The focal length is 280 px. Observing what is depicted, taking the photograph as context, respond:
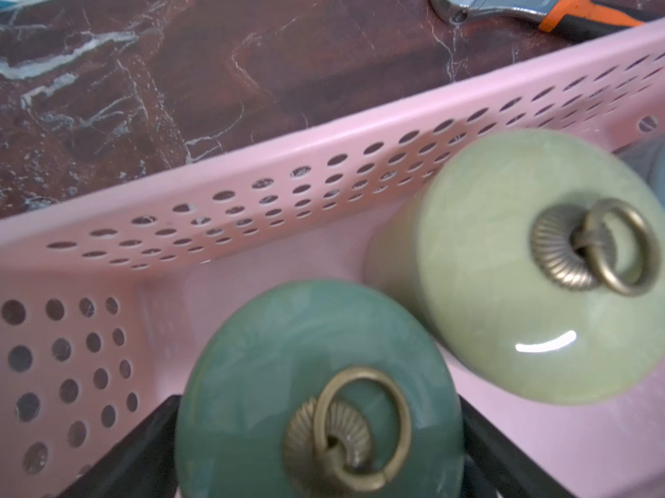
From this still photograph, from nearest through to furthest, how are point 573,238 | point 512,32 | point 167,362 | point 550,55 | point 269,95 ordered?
point 573,238
point 550,55
point 167,362
point 269,95
point 512,32

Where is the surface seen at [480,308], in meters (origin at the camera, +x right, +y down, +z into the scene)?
(0.040, 0.015, 0.080)

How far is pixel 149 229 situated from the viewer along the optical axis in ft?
0.338

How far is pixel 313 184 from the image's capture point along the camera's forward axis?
0.119m

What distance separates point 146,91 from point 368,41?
0.154m

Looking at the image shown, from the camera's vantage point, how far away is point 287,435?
6.4 centimetres

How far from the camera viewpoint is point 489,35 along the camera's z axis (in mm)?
206

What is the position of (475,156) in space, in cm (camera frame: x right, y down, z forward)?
(4.4, -2.7, 9.0)

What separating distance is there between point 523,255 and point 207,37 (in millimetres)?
223

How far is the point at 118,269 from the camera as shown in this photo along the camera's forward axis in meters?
0.129

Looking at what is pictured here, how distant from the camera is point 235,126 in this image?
0.583 feet

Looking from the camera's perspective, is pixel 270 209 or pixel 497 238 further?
pixel 270 209

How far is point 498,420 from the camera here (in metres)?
0.165

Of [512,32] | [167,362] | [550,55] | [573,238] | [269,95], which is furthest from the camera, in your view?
[512,32]

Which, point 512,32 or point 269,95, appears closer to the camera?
point 269,95

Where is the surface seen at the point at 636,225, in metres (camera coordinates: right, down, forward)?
(0.081, -0.006, 0.080)

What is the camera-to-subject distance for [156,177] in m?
0.085

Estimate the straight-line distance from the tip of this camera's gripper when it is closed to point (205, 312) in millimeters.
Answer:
90

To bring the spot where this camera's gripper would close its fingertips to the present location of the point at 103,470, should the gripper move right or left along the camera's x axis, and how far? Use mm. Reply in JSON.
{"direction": "left", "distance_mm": 44}

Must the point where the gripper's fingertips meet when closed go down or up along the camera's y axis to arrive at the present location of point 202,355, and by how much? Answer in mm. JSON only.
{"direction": "up", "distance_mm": 22}

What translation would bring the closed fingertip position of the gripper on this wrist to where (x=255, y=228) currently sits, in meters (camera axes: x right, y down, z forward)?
(-0.034, -0.060, 0.050)

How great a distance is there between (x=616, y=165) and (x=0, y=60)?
33.2 centimetres

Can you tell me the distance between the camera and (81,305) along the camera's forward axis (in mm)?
115

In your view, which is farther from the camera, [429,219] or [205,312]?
[205,312]

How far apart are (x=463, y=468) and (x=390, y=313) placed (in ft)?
0.153

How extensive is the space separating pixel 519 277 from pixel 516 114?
86mm

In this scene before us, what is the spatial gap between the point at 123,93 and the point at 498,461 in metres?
0.252
